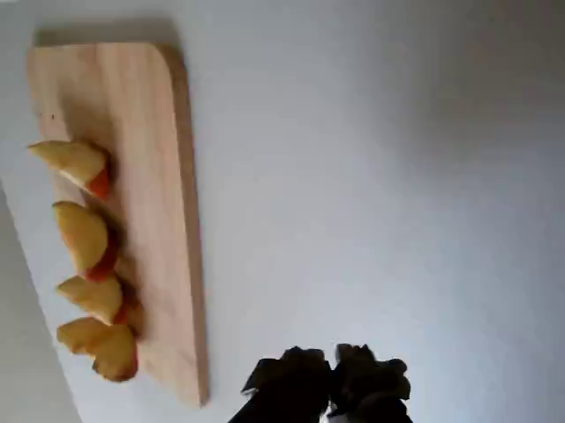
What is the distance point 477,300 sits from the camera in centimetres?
10.8

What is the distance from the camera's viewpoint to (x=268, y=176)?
0.450ft

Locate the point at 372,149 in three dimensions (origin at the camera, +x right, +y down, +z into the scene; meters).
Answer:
(0.041, -0.029, 0.109)

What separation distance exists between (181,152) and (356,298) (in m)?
0.108

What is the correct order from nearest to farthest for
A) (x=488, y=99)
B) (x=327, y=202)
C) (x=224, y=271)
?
(x=488, y=99)
(x=327, y=202)
(x=224, y=271)

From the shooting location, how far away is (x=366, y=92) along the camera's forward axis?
0.339 feet

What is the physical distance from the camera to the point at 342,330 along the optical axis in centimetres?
14.5

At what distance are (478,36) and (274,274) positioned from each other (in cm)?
11.8

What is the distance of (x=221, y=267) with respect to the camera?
0.178 m

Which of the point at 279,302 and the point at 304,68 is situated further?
the point at 279,302

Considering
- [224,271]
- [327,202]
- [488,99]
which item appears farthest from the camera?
[224,271]

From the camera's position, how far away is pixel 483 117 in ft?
0.292

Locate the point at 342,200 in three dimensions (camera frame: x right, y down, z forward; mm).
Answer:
(34, -12, 122)

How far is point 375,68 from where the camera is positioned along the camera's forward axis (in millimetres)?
100

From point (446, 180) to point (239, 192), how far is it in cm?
8.6

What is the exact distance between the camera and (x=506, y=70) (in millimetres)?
82

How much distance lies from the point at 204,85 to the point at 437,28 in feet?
0.300

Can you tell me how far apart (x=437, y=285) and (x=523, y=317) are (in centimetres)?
2.7

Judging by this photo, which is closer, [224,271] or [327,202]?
[327,202]

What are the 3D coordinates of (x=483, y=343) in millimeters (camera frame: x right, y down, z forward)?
(82, 41, 112)

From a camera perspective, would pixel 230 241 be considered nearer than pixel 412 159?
No

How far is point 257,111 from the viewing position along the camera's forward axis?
0.422 ft

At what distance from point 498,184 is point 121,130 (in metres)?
0.173
